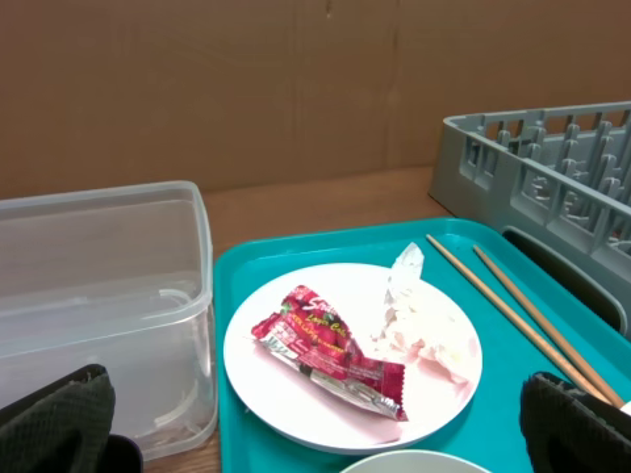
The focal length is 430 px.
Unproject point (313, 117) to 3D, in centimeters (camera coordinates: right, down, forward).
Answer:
(-0.3, -16.7, 60.0)

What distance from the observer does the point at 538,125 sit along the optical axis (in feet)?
1.946

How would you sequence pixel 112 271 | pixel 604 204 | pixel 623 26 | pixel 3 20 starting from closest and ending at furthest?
pixel 604 204, pixel 112 271, pixel 3 20, pixel 623 26

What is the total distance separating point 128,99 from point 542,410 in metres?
0.562

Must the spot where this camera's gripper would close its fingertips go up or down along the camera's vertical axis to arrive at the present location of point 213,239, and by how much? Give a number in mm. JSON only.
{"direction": "up", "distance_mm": 30}

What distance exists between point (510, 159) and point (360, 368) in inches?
11.24

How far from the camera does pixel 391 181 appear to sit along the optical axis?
24.82 inches

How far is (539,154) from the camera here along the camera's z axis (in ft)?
1.949

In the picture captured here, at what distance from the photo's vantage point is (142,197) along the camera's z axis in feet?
1.167

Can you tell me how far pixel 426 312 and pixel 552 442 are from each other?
26.6 centimetres

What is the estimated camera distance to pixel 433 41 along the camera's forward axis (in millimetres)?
595

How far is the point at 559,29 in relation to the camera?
0.639 m

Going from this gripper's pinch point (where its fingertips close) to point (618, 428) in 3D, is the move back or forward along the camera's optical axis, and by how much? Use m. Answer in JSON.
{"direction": "back", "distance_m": 0.028}

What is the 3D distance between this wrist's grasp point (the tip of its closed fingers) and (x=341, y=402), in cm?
20.0

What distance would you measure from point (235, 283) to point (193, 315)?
0.187m

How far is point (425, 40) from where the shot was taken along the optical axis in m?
0.591

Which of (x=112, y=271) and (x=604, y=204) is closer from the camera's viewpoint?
(x=604, y=204)

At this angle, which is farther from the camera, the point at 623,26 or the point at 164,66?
the point at 623,26

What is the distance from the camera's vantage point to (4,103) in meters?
0.500

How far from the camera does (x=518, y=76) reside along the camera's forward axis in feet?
2.161

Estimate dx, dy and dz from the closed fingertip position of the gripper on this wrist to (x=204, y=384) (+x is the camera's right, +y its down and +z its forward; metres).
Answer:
(-0.068, 0.057, 0.168)

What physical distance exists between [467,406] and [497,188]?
25.6 cm

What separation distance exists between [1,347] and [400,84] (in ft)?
1.842

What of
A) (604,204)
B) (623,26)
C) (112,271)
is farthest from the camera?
(623,26)

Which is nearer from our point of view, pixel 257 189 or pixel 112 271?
pixel 112 271

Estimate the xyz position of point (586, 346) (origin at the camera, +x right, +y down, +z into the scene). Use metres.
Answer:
(0.214, 0.086, 0.331)

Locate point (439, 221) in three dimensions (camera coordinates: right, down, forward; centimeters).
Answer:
(14.1, -1.7, 48.3)
